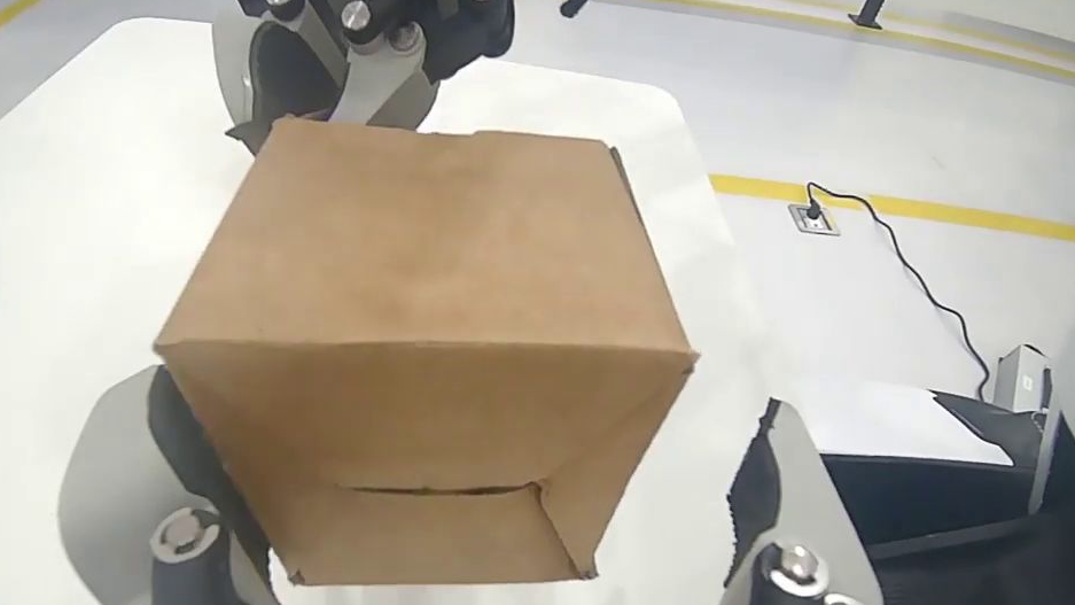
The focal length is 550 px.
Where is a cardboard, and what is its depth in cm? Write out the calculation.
Position in the image: (430, 349)
Opposite edges: (157, 342), (687, 376)
Span in pixels = sqrt((687 - 157)^2 + (376 - 342)^2) = 531 px
Physical span: about 7.9 cm
Distance from the camera = focal length * physical span / span in pixels = 550 * 7.9 / 531 = 8.2 cm
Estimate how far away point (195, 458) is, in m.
0.090
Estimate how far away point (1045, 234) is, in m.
1.636
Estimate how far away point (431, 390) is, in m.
0.086
